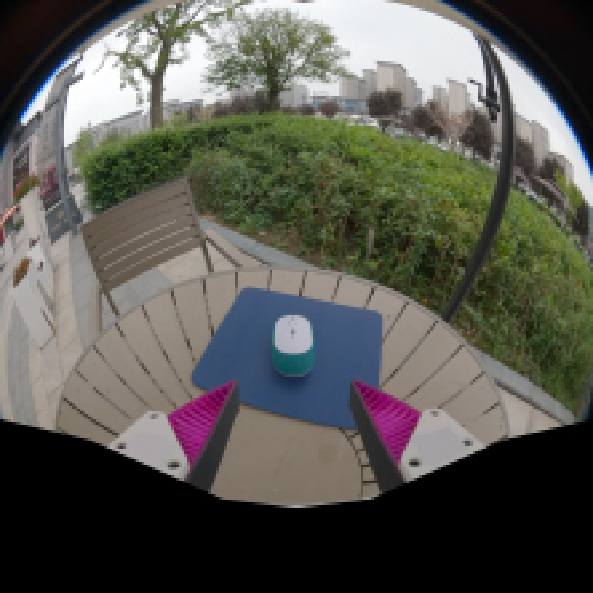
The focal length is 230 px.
So how far is the small mouse near x=295, y=343 from the surface at x=169, y=391? Answer in millimetres. 194
From the viewpoint of this shot, is the round slatted wooden table near x=158, y=345 under 470 mm away? Yes
Depth to the green hedge near x=345, y=185, please. Answer in millimetres. 1481
Check whether the blue mouse mat near x=297, y=361 lies at a greater depth than the surface at x=348, y=241. No
